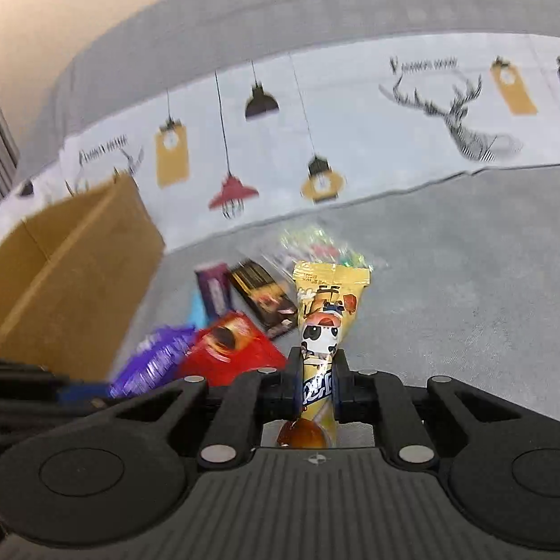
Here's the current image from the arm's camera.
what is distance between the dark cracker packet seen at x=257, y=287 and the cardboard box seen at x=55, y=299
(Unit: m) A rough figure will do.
0.20 meters
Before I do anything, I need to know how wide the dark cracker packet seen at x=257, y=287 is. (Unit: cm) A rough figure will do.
4 centimeters
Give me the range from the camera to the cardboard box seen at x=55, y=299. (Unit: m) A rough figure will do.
0.24 meters
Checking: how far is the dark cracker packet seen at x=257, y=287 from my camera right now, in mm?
329 millimeters
